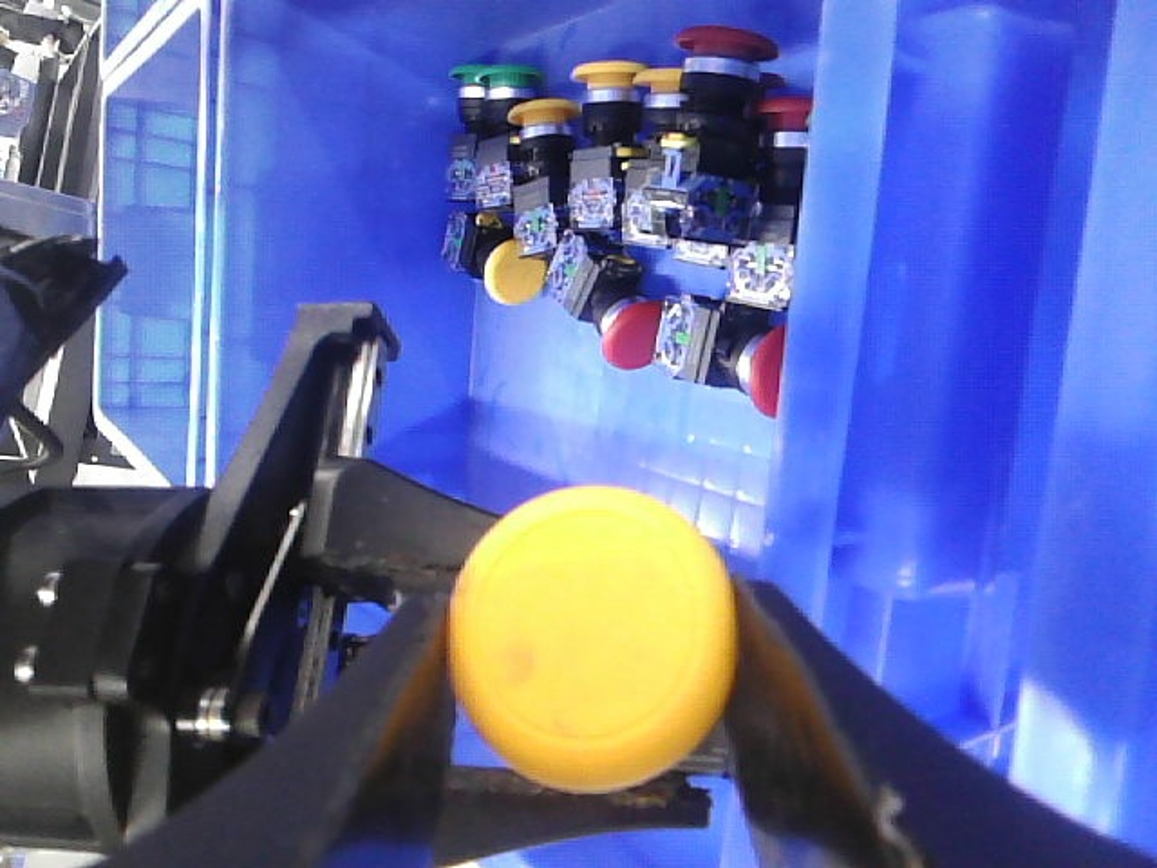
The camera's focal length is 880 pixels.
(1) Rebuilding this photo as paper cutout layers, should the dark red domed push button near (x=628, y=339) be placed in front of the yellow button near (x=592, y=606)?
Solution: No.
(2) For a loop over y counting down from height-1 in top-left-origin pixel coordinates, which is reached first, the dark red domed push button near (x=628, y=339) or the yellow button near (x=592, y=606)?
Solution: The yellow button.
